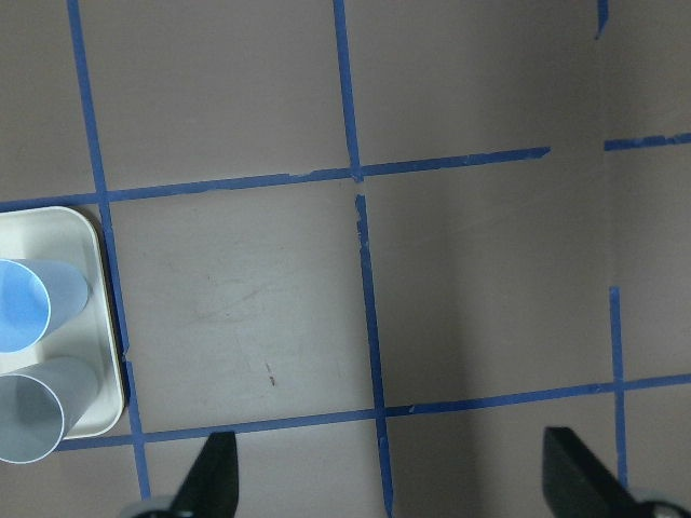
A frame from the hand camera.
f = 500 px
Left/right offset of the IKEA cup at (51, 387) with respect to the end effector?
A. 10.0 inches to the right
B. 10.0 inches to the left
Answer: B
Estimate the camera's range to the IKEA cup at (51, 387).
A. 15.9 inches
B. 7.4 inches
Answer: A
